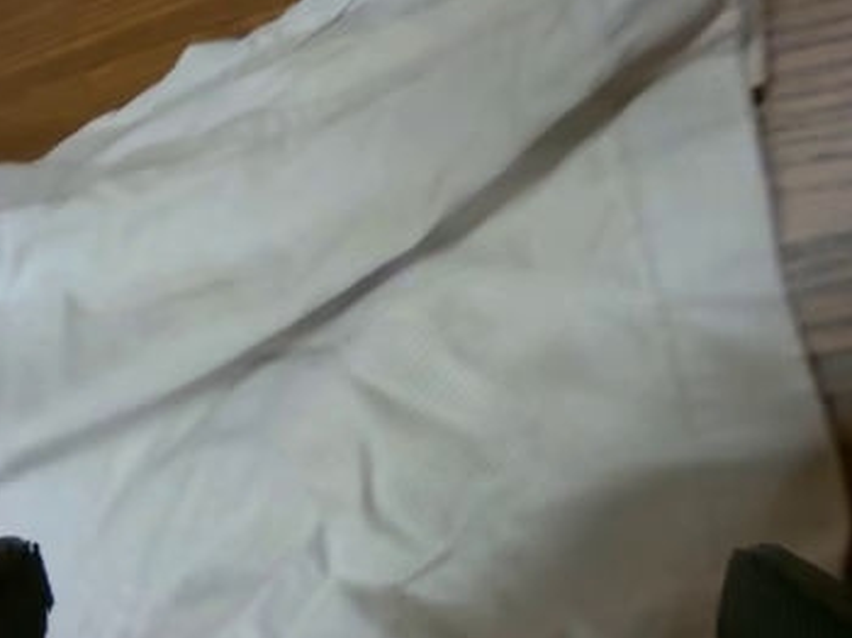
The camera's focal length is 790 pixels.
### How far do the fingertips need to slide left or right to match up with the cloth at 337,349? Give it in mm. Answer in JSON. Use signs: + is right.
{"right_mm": -13}

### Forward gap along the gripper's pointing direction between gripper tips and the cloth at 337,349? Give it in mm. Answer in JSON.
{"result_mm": 121}

